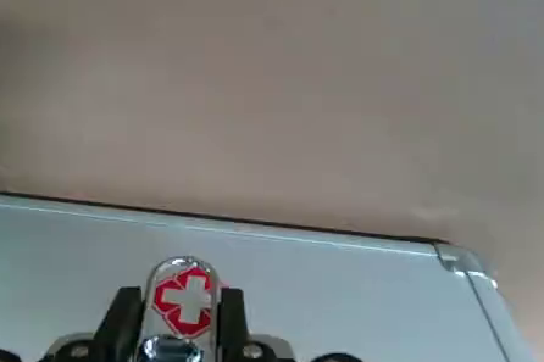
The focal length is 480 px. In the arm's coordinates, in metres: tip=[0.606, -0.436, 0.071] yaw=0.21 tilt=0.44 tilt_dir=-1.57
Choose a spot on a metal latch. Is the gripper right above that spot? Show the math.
Metal latch: pixel (186, 301)
Going straight down, the gripper lands at: (181, 313)
Gap right in the image ≈ 0.000 m
Gap up in the image ≈ -0.003 m
Image right, in the arm's axes = (cos(yaw), sin(yaw)) = (cos(0.21), sin(0.21)) = (0.978, 0.208)
Image up, in the arm's axes = (-sin(yaw), cos(yaw)) = (-0.208, 0.978)
Move = gap right × image right + gap up × image up = 0.000 × (0.978, 0.208) + (-0.003) × (-0.208, 0.978) = (0.001, -0.003) m
Goal = tip + move = (0.606, -0.436) + (0.001, -0.003) = (0.607, -0.439) m
Length of the move = √(0.001² + (-0.003)²) = 0.003 m
Lined up (within 0.02 m)? 0.003 < 0.02, so yes
